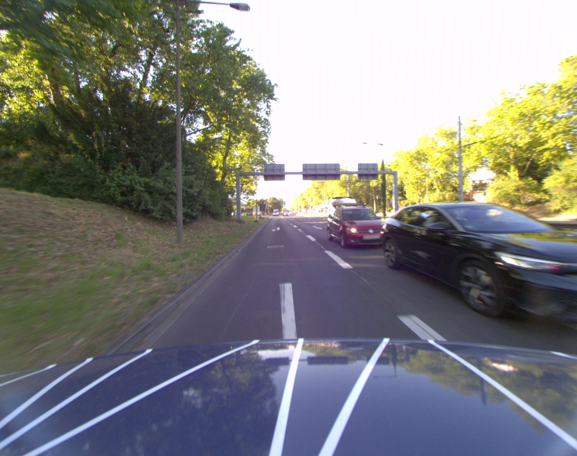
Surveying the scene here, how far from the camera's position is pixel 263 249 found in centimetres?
1124

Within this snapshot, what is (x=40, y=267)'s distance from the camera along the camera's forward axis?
18.7 feet

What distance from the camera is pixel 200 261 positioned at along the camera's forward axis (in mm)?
7849

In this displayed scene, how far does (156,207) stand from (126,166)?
2692 mm

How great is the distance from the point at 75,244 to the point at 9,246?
54.2 inches

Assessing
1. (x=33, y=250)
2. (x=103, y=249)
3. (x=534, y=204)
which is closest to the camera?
(x=33, y=250)

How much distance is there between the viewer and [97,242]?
26.2ft

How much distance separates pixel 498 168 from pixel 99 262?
56552 mm

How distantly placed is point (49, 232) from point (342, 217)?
9355 millimetres

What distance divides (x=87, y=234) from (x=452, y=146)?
188ft

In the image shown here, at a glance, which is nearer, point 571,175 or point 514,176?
point 571,175

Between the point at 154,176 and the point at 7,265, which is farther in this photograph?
the point at 154,176

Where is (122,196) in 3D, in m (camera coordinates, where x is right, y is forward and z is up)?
(-7.82, 12.36, 1.55)

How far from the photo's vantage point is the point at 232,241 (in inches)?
492

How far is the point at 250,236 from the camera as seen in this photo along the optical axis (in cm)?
1633

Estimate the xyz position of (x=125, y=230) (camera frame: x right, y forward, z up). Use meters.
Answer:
(-6.12, 9.92, -0.05)

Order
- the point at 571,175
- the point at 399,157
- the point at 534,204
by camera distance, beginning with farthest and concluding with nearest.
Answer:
1. the point at 399,157
2. the point at 534,204
3. the point at 571,175

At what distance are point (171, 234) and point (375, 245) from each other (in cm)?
916

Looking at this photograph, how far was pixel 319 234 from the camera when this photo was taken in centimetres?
1816

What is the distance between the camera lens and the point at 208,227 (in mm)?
18125

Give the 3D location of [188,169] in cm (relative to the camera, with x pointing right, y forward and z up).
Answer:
(-539, 1388, 320)

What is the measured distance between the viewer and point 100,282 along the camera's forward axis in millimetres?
5729

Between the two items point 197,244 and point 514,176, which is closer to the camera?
point 197,244
